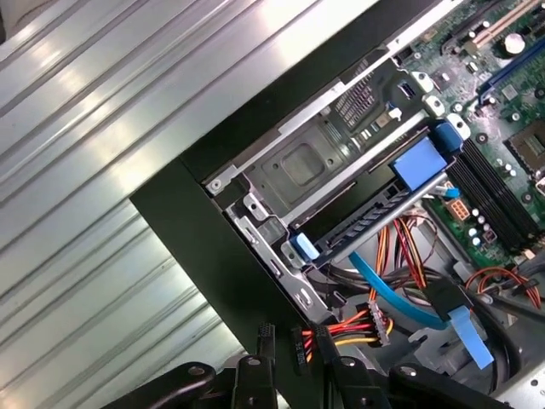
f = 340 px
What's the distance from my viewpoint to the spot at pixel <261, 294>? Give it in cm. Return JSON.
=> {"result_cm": 18.1}
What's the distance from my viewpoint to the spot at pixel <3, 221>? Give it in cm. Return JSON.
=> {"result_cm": 35.8}
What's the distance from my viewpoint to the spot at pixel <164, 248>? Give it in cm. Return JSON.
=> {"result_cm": 35.7}
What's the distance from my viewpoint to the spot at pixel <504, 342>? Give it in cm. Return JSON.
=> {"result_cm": 24.9}
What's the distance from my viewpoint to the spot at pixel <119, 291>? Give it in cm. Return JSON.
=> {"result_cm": 35.7}
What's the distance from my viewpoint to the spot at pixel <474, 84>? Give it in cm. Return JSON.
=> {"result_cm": 33.5}
